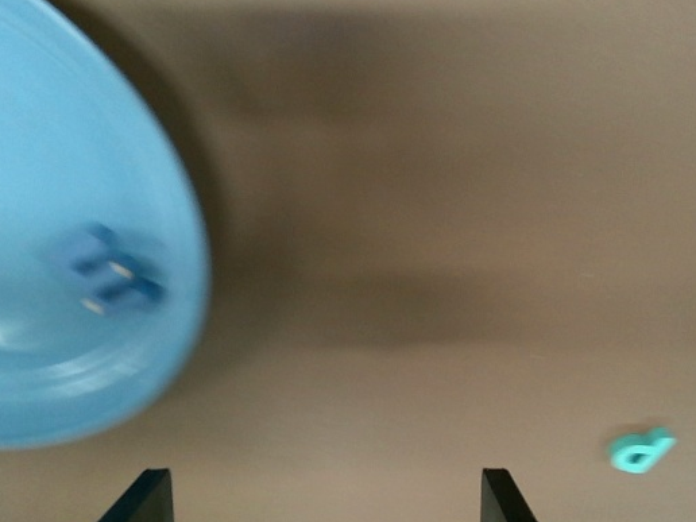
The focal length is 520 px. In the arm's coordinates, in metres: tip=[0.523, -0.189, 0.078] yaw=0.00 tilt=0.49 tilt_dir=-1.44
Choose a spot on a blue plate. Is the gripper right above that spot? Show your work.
Blue plate: pixel (47, 149)
Spot straight below the gripper: (324, 318)
Gap right in the image ≈ -0.092 m
Gap up in the image ≈ 0.084 m
Image right, in the arm's axes = (cos(yaw), sin(yaw)) = (cos(0.00), sin(0.00)) = (1.000, 0.000)
Image up, in the arm's axes = (-sin(yaw), cos(yaw)) = (0.000, 1.000)
Move = gap right × image right + gap up × image up = -0.092 × (1.000, 0.000) + 0.084 × (0.000, 1.000) = (-0.092, 0.084) m
Target = tip + move = (0.523, -0.189) + (-0.092, 0.084) = (0.431, -0.105) m
Length of the move = √((-0.092)² + 0.084²) = 0.125 m
Lined up (within 0.02 m)? 0.125 ≥ 0.02, so no
